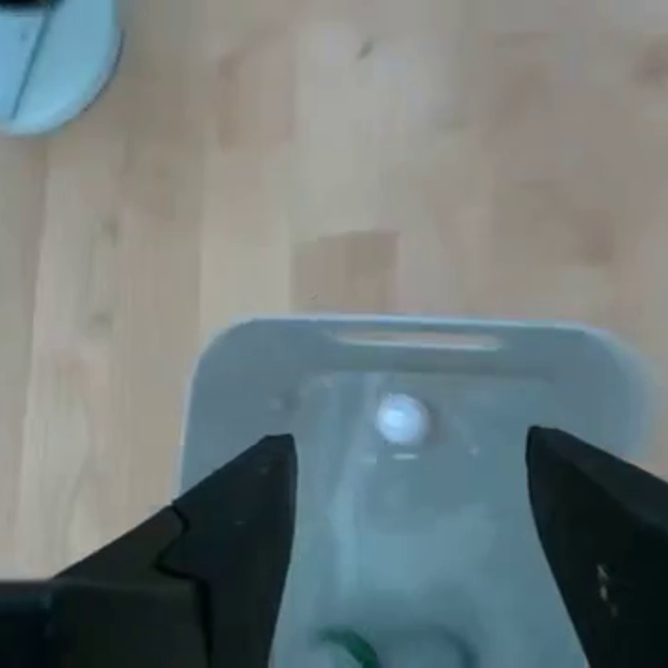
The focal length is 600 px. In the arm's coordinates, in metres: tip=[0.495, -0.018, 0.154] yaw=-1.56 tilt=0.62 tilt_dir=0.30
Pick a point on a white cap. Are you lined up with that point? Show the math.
White cap: at (399, 420)
Where the gripper would land if lowered vertically: (449, 468)
Gap right in the picture ≈ -0.017 m
Gap up in the picture ≈ 0.018 m
Picture right, in the arm's axes = (cos(yaw), sin(yaw)) = (cos(-1.56), sin(-1.56)) = (0.011, -1.000)
Picture up, in the arm's axes = (-sin(yaw), cos(yaw)) = (1.000, 0.011)
Move = gap right * picture right + gap up * picture up = -0.017 * (0.011, -1.000) + 0.018 * (1.000, 0.011) = (0.018, 0.017) m
Goal = tip + move = (0.495, -0.018) + (0.018, 0.017) = (0.513, -0.001) m
Distance to move = sqrt(0.018^2 + 0.017^2) = 0.025 m
Lined up (within 0.02 m)? 0.025 >= 0.02, so no
